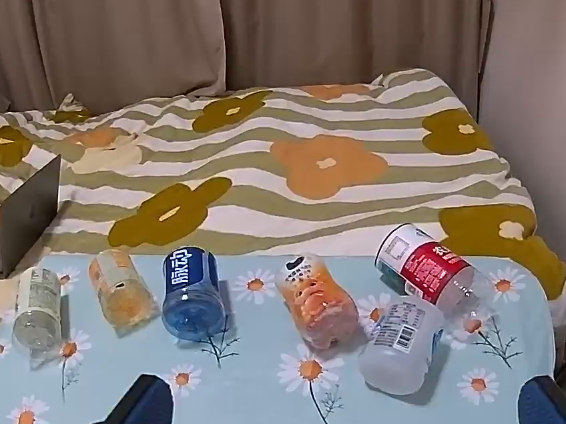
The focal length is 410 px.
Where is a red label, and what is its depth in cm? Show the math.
Position in the image: (432, 265)
Edges: (415, 287), (447, 249)
Span in the image = sqrt((447 - 415)**2 + (287 - 249)**2) = 50 px
True span ~ 5.2 cm
Depth = focal length * true span / span in the image = 410 * 5.2 / 50 = 42.6 cm
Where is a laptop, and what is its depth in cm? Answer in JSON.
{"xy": [28, 211], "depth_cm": 78.1}
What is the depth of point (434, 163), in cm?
97.2
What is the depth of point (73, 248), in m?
0.81
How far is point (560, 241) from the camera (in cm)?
96.2
